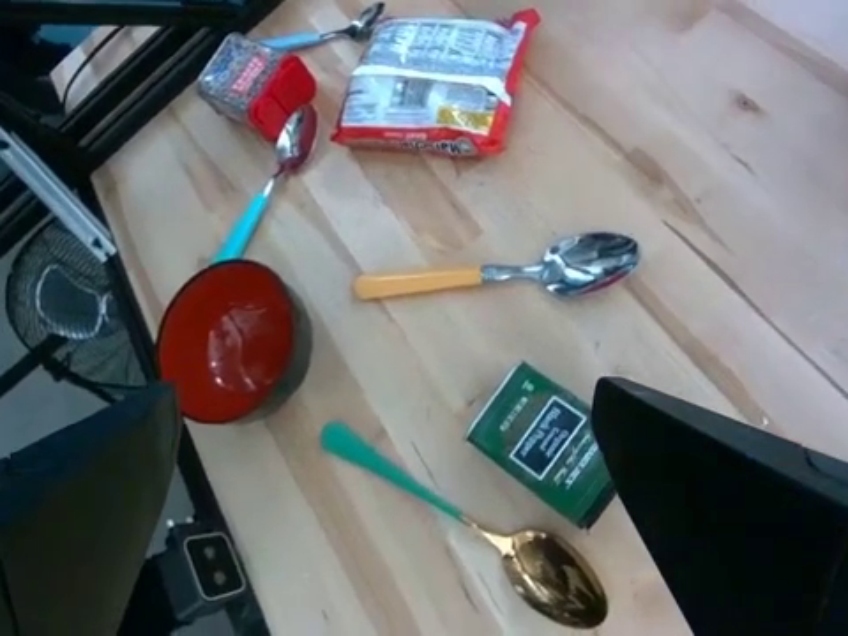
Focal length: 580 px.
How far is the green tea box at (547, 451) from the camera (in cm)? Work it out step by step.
True size ≈ 5.7 cm
Endpoints: (523, 483), (586, 402)
Size in the image = √((586 − 523)² + (483 − 402)²) = 103 px
Distance = focal length × true size / size in the image = 580 × 5.7 / 103 = 32.1 cm
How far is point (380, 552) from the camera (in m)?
0.370
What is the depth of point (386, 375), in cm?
40.2
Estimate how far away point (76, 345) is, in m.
1.217
